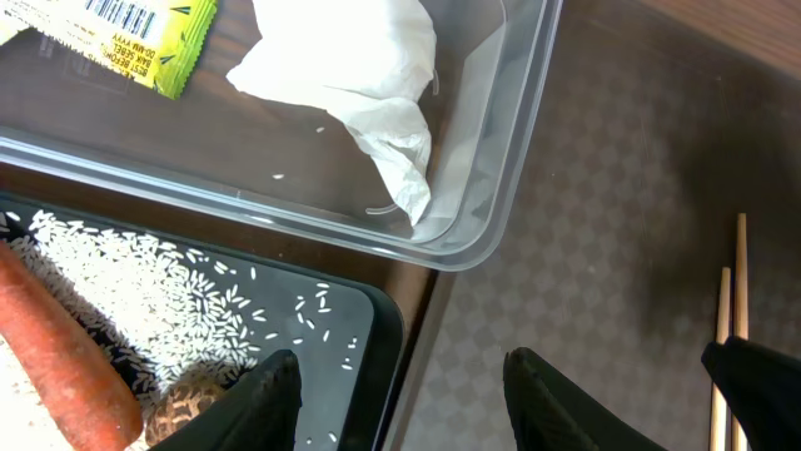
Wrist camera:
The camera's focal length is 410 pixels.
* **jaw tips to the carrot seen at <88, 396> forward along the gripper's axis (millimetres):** 58
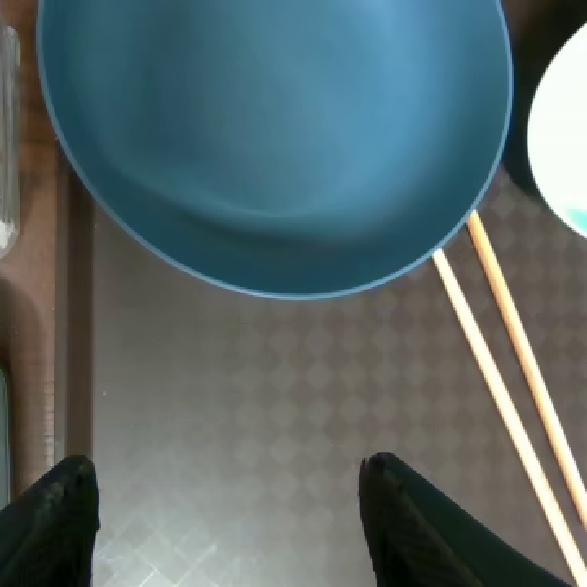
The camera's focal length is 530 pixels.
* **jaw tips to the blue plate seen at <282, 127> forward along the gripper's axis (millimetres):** 202
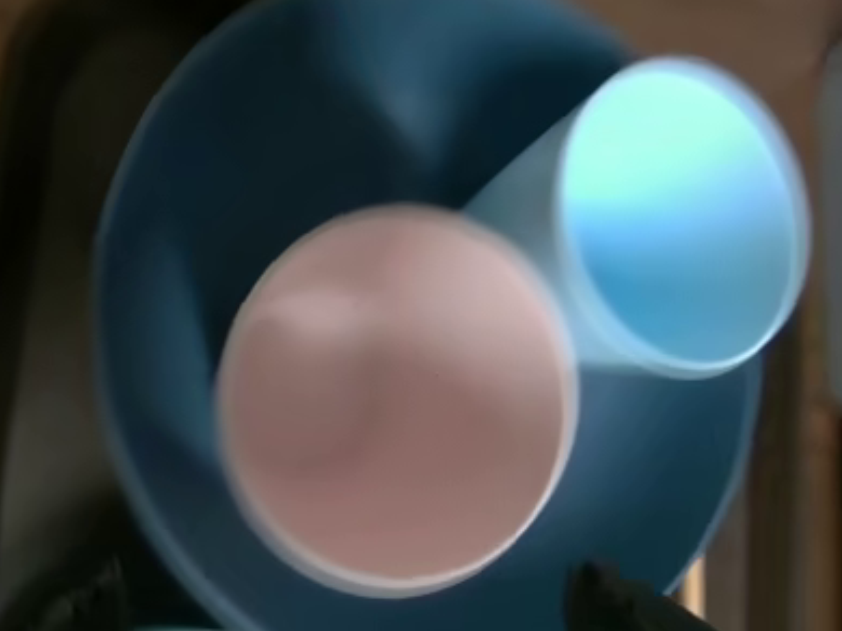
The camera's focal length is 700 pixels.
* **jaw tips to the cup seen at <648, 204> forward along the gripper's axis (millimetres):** 127
